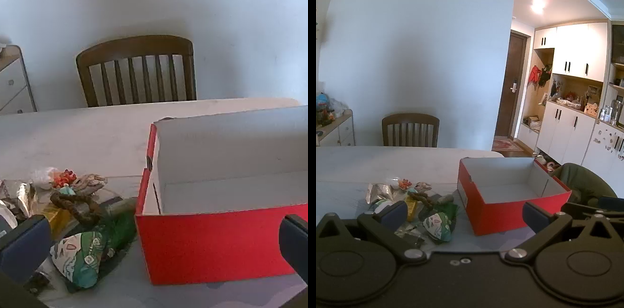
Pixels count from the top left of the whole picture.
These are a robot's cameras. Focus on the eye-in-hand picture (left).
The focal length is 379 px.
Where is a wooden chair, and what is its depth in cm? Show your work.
Position in the image: (137, 71)
Edges: (79, 74), (193, 66)
Apparent size = sqrt((193 - 79)**2 + (74 - 66)**2) = 114 px
Real size ~ 43.8 cm
Distance = focal length * real size / apparent size = 379 * 43.8 / 114 = 145.6 cm
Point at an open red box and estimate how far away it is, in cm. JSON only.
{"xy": [264, 237], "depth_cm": 36.4}
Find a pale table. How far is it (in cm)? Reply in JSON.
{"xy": [9, 141], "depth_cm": 82.3}
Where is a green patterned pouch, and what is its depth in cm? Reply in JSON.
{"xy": [84, 259], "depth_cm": 40.4}
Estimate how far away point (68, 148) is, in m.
0.750
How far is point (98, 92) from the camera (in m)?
1.485
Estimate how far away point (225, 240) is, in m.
0.371
